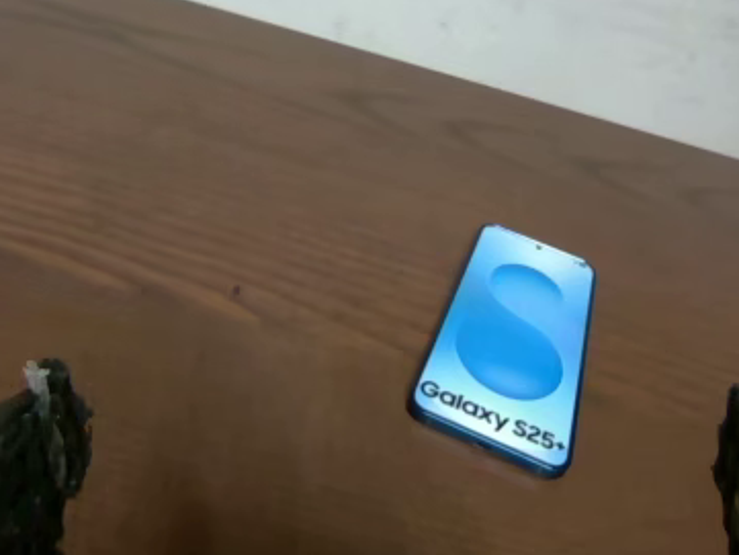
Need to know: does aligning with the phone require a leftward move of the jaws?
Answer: Nope.
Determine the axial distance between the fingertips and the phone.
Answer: 165 millimetres from the fingertips.
